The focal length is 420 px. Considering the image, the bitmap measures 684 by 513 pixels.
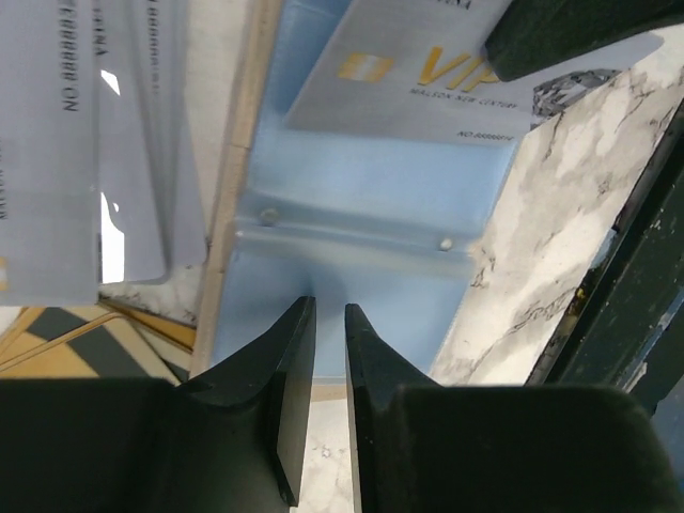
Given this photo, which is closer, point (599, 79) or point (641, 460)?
point (641, 460)

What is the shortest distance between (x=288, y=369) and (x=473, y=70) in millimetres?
82

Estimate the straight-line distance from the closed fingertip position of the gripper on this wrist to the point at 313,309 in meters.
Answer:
0.007

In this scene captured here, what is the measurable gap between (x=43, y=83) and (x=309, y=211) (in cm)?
7.6

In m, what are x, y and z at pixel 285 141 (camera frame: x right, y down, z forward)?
(-0.017, -0.036, 0.124)

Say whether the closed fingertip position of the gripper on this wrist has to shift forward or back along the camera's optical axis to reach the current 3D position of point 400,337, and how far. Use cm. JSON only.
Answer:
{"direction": "forward", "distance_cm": 2.3}

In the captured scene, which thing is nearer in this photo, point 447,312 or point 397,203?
point 397,203

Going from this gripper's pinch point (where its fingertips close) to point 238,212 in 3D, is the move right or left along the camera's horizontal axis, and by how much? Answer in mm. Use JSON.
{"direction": "left", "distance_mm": 27}

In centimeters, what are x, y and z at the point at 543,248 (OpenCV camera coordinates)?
(9.2, -0.6, 19.3)

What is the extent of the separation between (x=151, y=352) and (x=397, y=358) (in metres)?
0.09

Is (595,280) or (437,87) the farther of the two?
(595,280)

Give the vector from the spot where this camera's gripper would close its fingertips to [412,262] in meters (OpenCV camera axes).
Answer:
(0.032, -0.018, 0.008)

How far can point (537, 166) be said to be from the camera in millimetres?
169

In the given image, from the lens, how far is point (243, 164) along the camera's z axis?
0.13 m

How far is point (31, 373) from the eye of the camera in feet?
0.43

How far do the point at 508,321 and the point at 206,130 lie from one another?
0.17 m

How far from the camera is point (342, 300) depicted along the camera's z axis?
0.15 meters

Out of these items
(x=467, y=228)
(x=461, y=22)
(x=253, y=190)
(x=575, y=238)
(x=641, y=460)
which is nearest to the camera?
(x=641, y=460)

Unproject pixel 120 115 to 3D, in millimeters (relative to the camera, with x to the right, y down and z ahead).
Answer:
(-58, -38, 107)

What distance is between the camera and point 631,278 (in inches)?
9.16

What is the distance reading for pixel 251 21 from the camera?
11.2 cm

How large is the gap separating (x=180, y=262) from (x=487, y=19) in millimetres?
109

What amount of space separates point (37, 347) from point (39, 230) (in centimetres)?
4.1

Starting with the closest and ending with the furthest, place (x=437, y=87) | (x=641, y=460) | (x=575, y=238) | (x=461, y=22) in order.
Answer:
(x=641, y=460), (x=461, y=22), (x=437, y=87), (x=575, y=238)

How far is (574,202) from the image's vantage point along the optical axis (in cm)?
18.6

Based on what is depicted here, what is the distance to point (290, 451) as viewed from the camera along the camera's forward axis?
3.51 inches

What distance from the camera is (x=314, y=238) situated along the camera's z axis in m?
0.14
